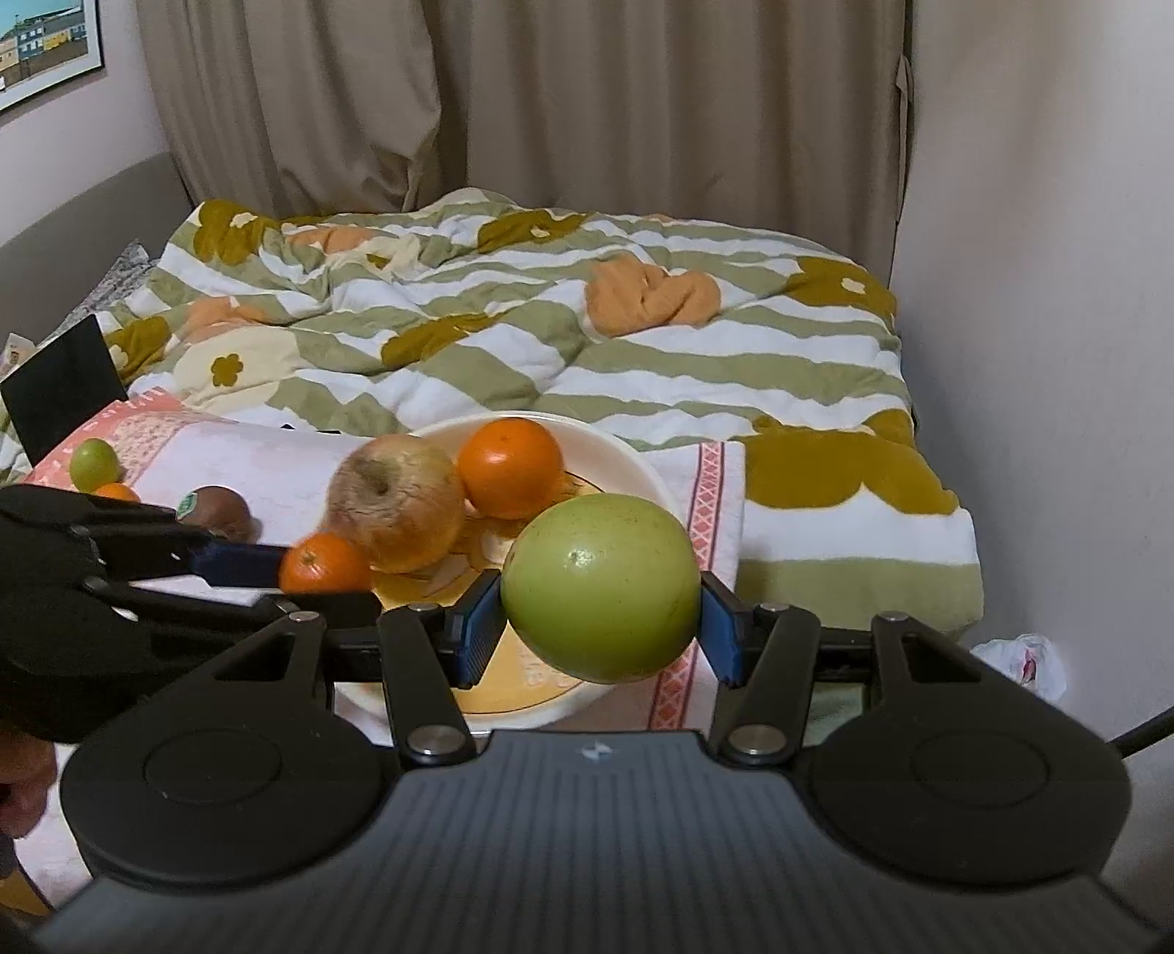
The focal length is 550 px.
**If something is placed just left of the small orange fruit at (323,564) in the picture, is it on the side of the small orange fruit at (323,564) that faces the small green fruit at (601,581)?**
No.

**Cutting a taut straight cable from the camera to each object, which object, the small orange fruit at (323,564) or the small green fruit at (601,581), gets the shorter cable?**
The small green fruit.

**Numbering the items starting from the image's right edge, which gets number 1, the small orange fruit at (323,564) or the small green fruit at (601,581)?**
The small green fruit.

**Advising a photographer using on-camera flash on two matching objects: which risks being overexposed, the small green fruit at (601,581) or the small orange fruit at (323,564)?**
The small green fruit.

